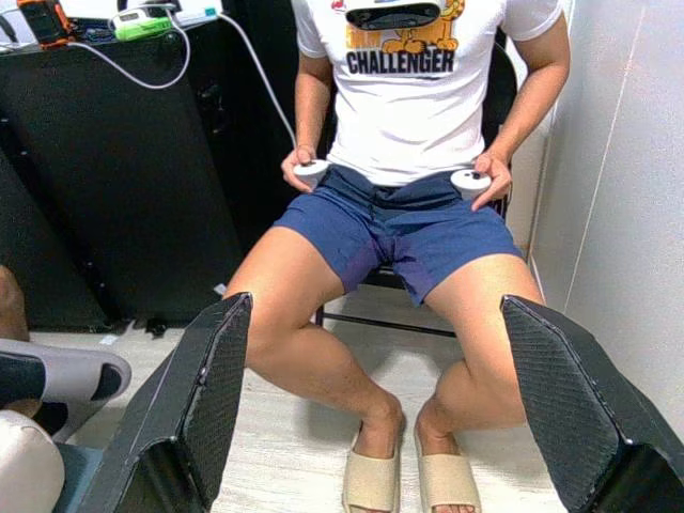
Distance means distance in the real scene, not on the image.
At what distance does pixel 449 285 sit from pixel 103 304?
1038 mm

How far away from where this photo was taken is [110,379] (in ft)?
2.865

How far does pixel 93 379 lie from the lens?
854mm

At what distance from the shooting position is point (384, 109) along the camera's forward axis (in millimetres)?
767

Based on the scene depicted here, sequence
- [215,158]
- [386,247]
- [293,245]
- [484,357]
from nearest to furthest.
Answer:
[484,357], [293,245], [386,247], [215,158]

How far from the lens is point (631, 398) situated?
0.075 metres

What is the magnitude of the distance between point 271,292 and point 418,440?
0.507 meters

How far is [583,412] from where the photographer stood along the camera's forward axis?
0.079 meters

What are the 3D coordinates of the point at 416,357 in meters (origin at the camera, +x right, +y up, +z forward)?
(0.192, -0.286, 1.151)

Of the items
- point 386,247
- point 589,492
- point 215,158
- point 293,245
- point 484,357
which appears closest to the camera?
point 589,492

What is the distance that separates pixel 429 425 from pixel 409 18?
0.717 metres

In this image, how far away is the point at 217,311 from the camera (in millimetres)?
102

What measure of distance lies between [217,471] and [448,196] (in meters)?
0.712

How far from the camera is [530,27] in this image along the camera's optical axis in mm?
744

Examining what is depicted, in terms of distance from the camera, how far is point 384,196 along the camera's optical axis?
77.9 centimetres

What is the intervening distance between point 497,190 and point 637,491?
710 mm

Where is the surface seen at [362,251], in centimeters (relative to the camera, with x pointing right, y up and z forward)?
(3.4, -0.5, 77.6)

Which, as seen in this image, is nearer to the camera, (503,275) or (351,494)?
(503,275)

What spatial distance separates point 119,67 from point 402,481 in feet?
3.270

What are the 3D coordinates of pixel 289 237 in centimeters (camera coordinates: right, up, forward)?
(-8.9, 1.8, 71.7)

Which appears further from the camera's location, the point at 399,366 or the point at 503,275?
the point at 399,366

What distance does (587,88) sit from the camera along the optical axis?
841mm

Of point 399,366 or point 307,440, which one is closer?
point 307,440
